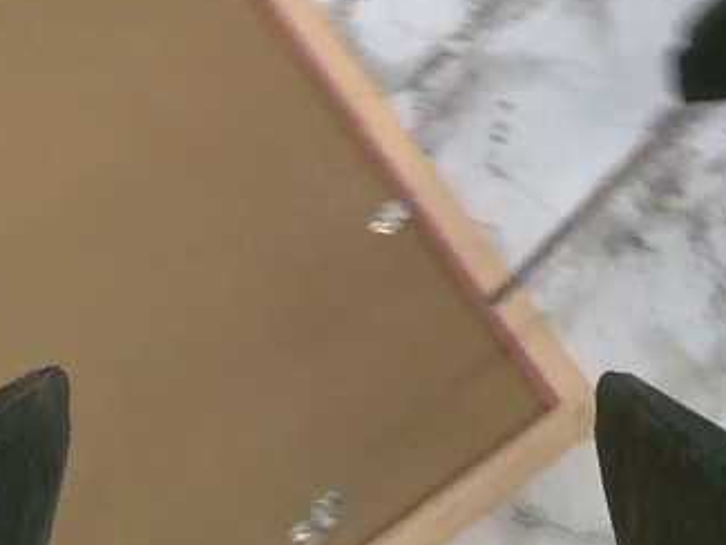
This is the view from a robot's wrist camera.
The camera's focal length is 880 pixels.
Looking at point (x=568, y=146) and point (x=467, y=240), what sits nearer the lens is point (x=467, y=240).
The 3D distance between point (x=199, y=3) and point (x=237, y=289) comes to 13cm.
Point (x=237, y=289) sits 33cm from the camera.
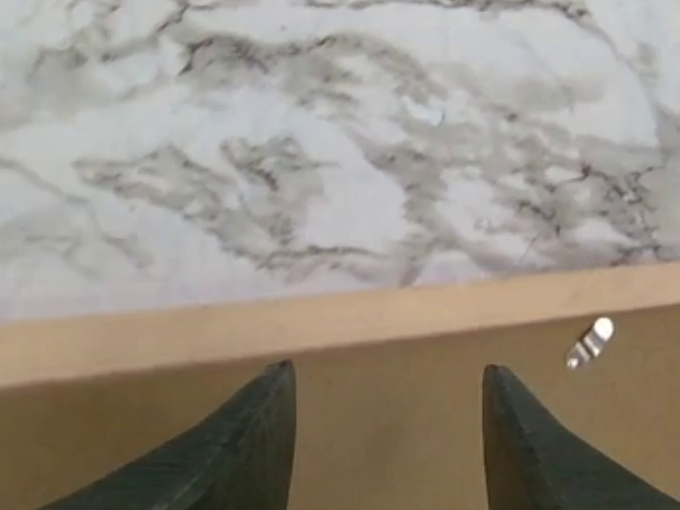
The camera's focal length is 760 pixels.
Looking at point (x=256, y=437) and point (x=607, y=433), what sits nearer the lens is point (x=256, y=437).
The 3D distance between point (x=256, y=437) and point (x=394, y=26) comes to 19cm.
Point (x=500, y=212) sits 26cm from the camera.
